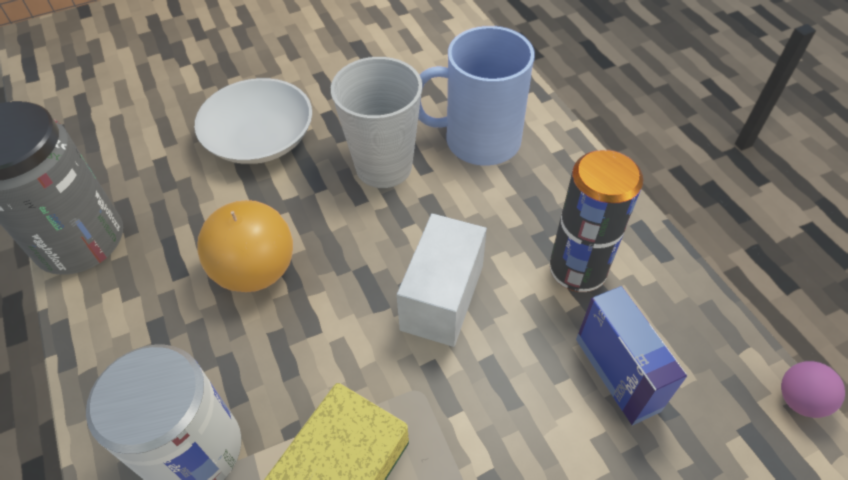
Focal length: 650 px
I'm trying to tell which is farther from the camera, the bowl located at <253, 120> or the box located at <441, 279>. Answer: The bowl
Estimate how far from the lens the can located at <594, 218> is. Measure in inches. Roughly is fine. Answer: About 20 inches
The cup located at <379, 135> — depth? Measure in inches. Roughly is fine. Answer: About 23 inches
